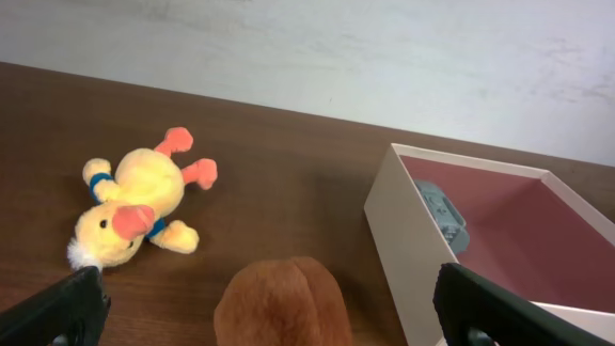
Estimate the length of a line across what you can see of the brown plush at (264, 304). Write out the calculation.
Physical size: about 7.9 cm
Endpoints: (218, 304), (344, 304)
Size in the image = 344 - 218 = 126 px
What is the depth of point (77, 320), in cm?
8.1
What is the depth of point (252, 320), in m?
0.20
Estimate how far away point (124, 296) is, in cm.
26.3
